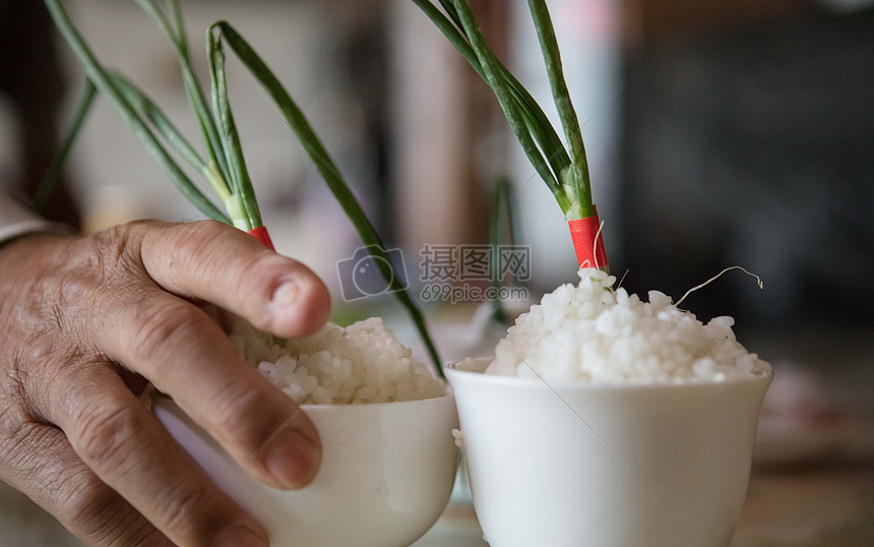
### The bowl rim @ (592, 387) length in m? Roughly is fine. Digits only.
0.09

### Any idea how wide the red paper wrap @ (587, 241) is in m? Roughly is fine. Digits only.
0.01

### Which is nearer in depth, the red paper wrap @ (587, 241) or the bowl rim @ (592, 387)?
bowl rim

